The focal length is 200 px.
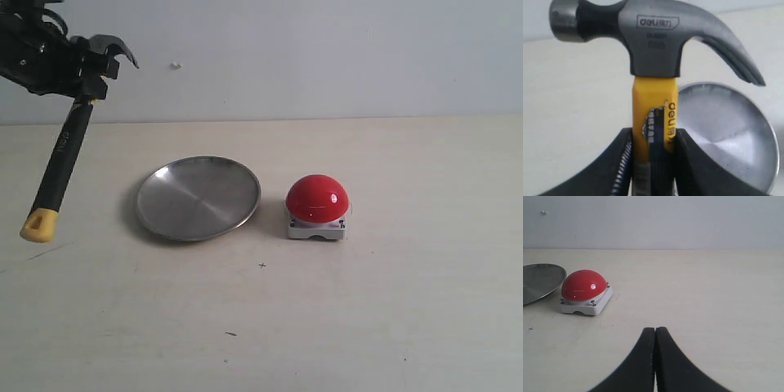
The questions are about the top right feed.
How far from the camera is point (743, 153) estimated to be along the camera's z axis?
1.047 feet

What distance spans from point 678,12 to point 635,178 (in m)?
0.084

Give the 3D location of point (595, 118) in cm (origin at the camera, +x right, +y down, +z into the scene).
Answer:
(-9.3, 4.9, 32.9)

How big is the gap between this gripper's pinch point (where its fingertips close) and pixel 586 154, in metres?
0.223

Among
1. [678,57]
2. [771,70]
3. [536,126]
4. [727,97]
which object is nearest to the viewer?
[678,57]

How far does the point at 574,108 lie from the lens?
333 mm

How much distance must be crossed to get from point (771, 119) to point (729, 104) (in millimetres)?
81

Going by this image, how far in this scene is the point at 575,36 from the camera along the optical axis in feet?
0.301

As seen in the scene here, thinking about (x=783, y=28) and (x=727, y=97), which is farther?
(x=783, y=28)

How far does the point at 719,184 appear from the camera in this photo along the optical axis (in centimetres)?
6.5

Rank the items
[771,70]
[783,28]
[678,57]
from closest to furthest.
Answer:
[678,57], [771,70], [783,28]

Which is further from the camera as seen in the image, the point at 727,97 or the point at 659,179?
the point at 727,97

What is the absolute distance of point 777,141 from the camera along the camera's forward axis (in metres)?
0.339

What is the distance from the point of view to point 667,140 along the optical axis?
10.0cm

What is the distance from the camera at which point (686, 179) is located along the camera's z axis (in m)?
0.082

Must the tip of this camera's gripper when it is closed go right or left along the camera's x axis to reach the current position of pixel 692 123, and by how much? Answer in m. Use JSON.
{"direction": "right", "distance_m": 0.065}

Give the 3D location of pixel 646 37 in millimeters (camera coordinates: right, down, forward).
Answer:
(-3, -22, 87)

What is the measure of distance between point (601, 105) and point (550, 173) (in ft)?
0.398

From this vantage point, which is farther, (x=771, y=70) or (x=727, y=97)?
(x=771, y=70)

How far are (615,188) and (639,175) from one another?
0.040m

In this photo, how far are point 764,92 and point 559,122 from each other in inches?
14.29

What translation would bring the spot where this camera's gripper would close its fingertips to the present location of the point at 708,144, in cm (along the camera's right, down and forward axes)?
(8.8, 5.7, 20.3)

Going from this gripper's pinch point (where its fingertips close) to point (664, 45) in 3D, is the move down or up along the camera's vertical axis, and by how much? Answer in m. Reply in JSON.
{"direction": "up", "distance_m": 0.051}

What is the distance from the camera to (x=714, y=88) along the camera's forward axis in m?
0.352

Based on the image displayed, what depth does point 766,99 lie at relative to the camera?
14.53 inches

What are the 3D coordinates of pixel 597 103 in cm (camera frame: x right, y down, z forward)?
(-9.4, 2.5, 34.0)

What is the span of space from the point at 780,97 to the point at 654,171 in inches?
14.20
